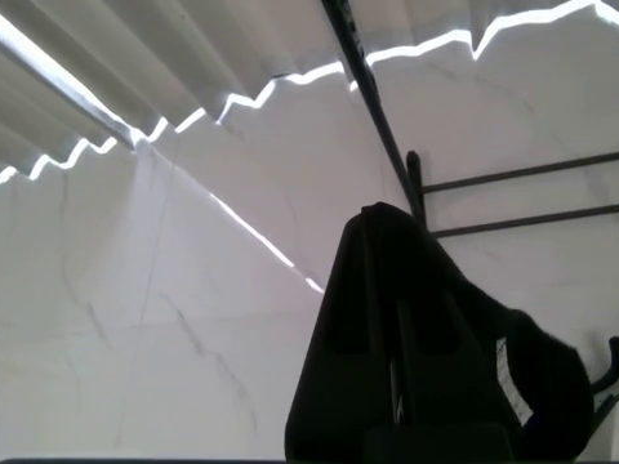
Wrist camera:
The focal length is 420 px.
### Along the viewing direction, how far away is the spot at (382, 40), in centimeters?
About 138.9 centimeters.

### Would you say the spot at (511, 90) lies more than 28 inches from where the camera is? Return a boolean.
true

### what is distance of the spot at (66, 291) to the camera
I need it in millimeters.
It's about 1506 millimeters away.

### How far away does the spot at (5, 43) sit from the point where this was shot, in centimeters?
Its depth is about 131.2 centimeters.

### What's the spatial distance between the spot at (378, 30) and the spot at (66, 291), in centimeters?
That's roughly 138.5 centimeters.

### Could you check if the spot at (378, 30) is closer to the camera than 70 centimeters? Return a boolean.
false

